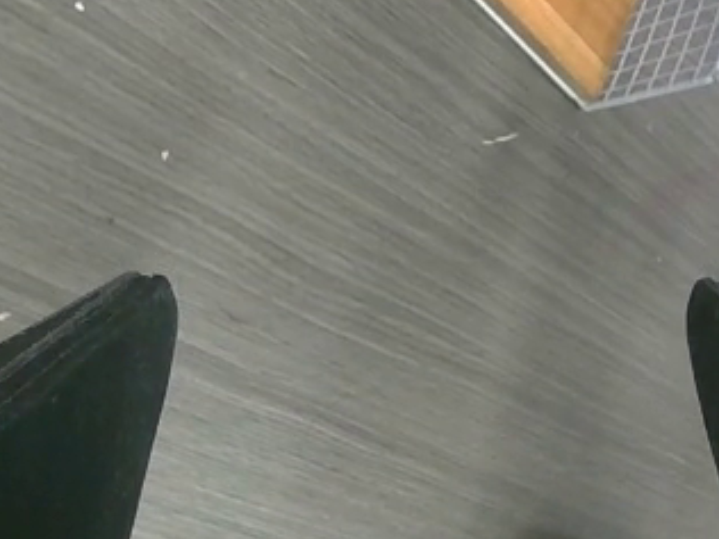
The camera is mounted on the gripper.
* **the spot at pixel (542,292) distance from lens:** 414 millimeters
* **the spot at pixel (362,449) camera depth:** 355 millimeters
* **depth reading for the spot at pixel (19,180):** 285 millimeters
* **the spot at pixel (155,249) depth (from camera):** 310 millimeters
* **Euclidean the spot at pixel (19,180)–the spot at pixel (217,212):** 67 millimeters
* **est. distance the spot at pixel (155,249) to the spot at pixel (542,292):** 186 millimeters
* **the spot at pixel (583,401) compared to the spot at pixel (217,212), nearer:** the spot at pixel (217,212)
